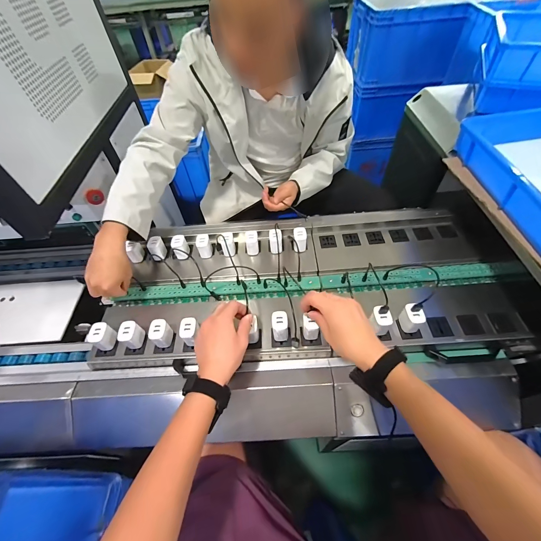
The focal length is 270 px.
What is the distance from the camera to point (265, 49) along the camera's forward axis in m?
0.515

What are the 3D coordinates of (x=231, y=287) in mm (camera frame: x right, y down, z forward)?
(-89, 40, 622)

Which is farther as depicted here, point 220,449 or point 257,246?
point 257,246

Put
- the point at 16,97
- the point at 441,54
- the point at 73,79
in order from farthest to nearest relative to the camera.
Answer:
the point at 441,54, the point at 73,79, the point at 16,97

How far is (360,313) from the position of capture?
430 mm

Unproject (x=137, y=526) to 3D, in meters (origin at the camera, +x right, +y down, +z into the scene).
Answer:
(-0.138, 0.264, 0.278)

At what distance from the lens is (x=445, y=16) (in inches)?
42.83

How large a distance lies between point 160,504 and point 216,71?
2.562ft

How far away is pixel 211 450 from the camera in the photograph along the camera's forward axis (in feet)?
1.712

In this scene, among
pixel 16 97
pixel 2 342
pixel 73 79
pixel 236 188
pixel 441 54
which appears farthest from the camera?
pixel 441 54

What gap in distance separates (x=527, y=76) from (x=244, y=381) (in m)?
0.897

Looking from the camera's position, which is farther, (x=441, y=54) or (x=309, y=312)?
(x=441, y=54)

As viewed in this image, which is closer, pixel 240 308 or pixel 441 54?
pixel 240 308

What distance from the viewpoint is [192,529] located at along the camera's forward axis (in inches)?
17.12

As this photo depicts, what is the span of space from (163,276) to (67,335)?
263mm

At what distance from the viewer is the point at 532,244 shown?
1.459 feet

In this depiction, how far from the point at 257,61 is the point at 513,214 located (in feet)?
1.854

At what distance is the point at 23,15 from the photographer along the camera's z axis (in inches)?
18.43

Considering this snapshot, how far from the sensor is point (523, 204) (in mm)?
445

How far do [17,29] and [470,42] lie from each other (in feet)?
4.837

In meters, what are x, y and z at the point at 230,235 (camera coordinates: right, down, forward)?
(-0.099, -0.085, 0.657)

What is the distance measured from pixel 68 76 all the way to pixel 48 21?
0.087m

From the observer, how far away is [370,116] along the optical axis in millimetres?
1426
